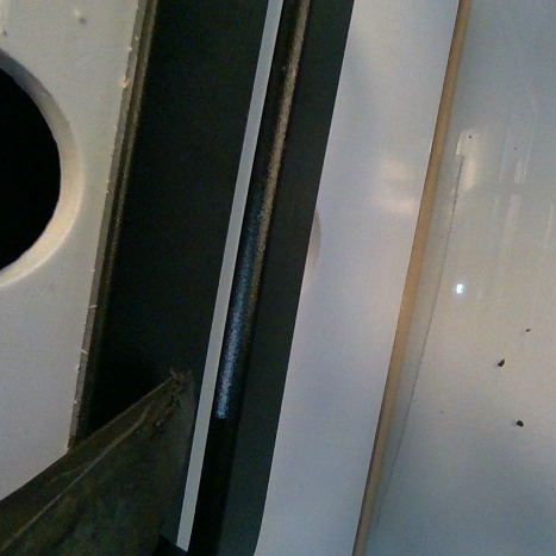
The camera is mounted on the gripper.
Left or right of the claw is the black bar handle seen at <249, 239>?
Left.
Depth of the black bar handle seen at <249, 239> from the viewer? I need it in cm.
8.3 cm.
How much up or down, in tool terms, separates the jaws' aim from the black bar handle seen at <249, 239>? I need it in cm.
Up: 3.6 cm.
